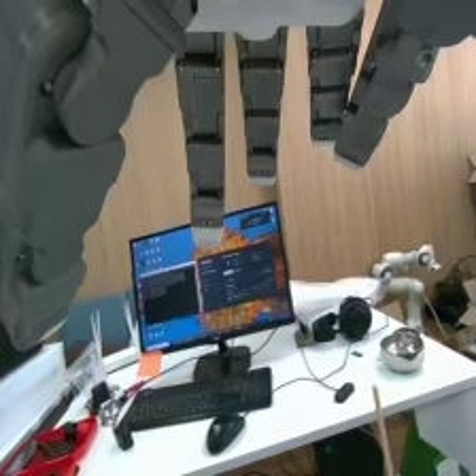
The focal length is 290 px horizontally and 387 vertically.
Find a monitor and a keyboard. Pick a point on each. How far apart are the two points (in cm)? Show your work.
Monitor: at (188, 294), depth ≈ 101.1 cm
Keyboard: at (251, 389), depth ≈ 82.0 cm
Gap in the image plane ≈ 27.7 cm
Depth gap = 101.1 - 82.0 = 19.1 cm
Straight-line distance = √(gap in the image plane² + depth gap²) = √(27.7² + 19.1²) = 33.6 cm
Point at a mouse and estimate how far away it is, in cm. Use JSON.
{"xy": [224, 430], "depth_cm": 66.8}
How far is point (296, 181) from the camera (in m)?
2.533
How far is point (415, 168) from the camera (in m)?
2.664
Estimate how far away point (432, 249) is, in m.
2.493
